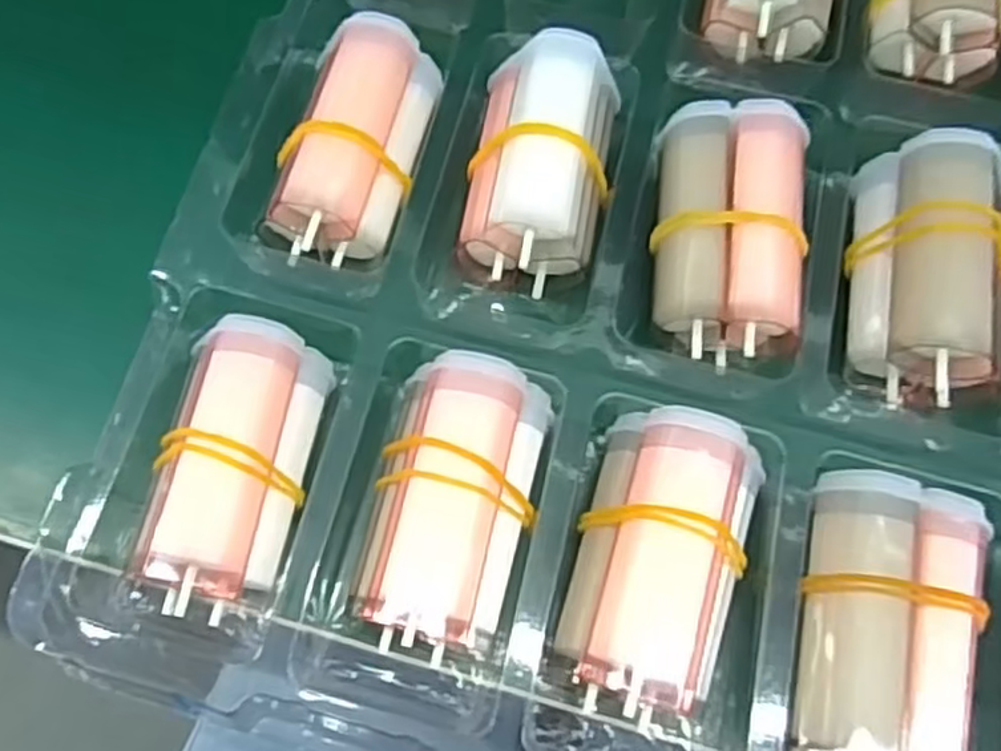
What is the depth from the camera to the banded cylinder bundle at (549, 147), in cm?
23.4
